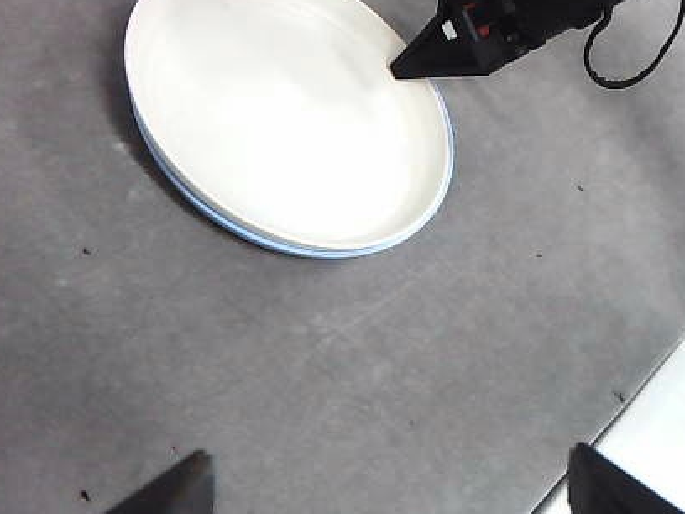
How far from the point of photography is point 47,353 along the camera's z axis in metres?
0.366

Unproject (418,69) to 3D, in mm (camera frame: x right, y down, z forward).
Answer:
(52, -127, 519)

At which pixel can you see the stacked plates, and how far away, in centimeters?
[284,103], 48.8 centimeters

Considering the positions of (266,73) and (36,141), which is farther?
(266,73)

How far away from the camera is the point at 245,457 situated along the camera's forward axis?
37.6cm

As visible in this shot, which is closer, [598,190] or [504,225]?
[504,225]

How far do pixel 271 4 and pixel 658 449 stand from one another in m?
0.384

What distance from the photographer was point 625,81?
2.083ft

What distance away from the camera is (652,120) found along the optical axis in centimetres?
63.1

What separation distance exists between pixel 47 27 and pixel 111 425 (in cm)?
23.9

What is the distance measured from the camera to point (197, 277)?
0.414 meters

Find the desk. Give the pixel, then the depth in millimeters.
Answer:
[266, 388], 397 millimeters

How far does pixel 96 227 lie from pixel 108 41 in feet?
0.422

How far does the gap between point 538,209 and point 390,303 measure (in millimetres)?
150

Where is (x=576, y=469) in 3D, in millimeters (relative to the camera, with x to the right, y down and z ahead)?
(36, 32, 113)

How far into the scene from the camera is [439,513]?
397 millimetres

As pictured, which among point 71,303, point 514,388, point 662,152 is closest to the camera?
point 71,303

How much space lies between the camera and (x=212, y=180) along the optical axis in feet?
1.420

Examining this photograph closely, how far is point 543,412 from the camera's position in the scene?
452 mm
